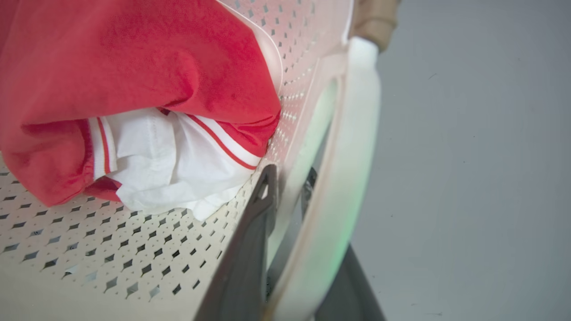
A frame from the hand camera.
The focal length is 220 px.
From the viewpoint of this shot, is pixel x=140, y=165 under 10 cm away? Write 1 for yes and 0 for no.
0
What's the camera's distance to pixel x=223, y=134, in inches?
I'd estimate 8.0 in.
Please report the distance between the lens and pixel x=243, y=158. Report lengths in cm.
20.5 cm.
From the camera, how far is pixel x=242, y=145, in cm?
The camera is 20.3 cm from pixel x=242, y=145.
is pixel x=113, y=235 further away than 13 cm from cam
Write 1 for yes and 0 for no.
1
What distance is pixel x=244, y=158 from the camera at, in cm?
Somewhere near 20.5 cm.
